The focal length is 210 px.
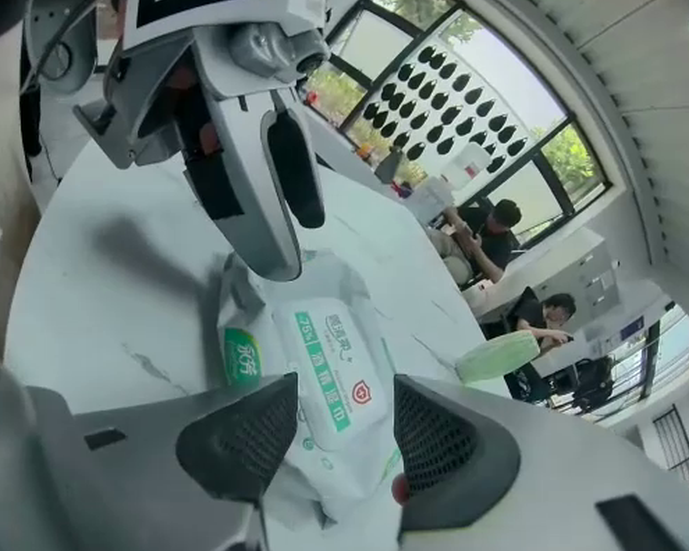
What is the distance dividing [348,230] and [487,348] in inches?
10.99

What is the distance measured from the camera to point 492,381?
0.365 meters

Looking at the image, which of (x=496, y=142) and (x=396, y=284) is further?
(x=496, y=142)

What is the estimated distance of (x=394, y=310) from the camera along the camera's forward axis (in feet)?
0.913

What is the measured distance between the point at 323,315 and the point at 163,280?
0.117 metres

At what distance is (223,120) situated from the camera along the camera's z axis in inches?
2.97

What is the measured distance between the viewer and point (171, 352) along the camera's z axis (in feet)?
0.334

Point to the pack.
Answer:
[322,354]

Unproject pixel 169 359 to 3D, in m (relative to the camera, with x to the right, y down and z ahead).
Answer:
(-0.104, 0.050, 0.099)

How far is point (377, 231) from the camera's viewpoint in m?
0.383

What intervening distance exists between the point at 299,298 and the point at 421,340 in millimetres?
208

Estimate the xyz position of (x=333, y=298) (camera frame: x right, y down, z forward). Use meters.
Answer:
(-0.009, 0.018, 0.167)

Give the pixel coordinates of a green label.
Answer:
(242,354)

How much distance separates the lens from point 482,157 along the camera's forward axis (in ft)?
4.837

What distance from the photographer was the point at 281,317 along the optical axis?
13.2 centimetres

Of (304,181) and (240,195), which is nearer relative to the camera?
(240,195)

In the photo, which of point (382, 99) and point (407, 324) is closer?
point (407, 324)

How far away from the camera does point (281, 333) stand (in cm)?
12.6

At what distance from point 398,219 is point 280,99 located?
1.447 ft
